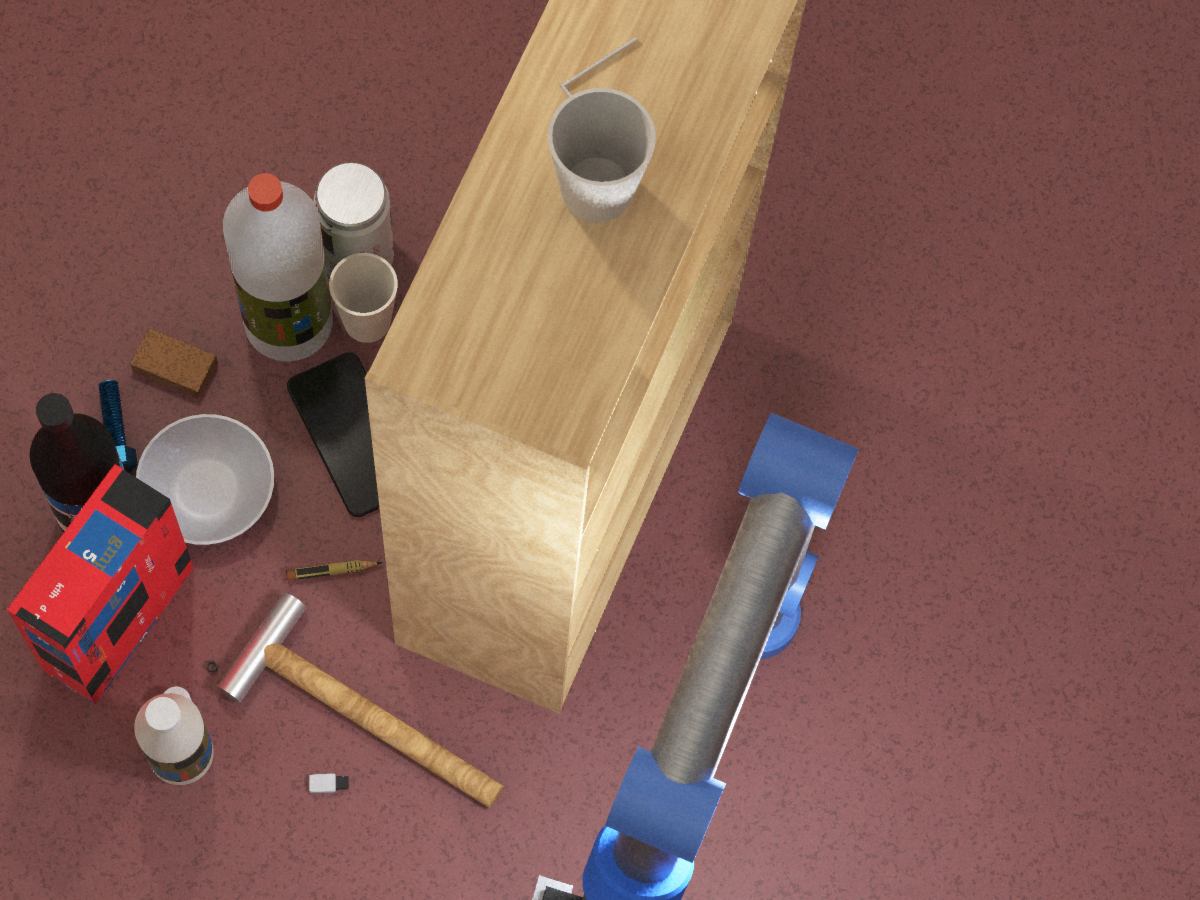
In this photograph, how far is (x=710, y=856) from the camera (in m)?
2.559

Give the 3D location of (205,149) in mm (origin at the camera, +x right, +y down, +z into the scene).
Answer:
(-398, -303, 2775)

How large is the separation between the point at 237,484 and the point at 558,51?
2.553 feet

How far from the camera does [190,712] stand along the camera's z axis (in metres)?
2.459

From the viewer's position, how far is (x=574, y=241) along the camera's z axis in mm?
1977

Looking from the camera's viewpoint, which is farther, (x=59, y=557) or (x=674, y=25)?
(x=59, y=557)

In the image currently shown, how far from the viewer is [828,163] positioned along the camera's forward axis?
2798mm

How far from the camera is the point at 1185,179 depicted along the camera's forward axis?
2.808 metres

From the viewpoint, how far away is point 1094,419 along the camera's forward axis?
2718 millimetres

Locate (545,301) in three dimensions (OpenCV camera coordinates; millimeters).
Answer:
(-39, -106, 1961)

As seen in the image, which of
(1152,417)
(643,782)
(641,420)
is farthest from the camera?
(1152,417)

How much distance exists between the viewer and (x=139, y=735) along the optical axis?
96.75 inches

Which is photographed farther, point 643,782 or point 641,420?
point 641,420

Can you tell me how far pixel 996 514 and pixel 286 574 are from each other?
69.1 cm

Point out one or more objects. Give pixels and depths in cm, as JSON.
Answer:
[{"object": "box", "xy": [174, 363], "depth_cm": 267.5}]

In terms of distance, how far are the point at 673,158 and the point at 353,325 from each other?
72.6cm

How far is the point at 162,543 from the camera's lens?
248.6 centimetres

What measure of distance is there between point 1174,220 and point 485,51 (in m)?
0.724
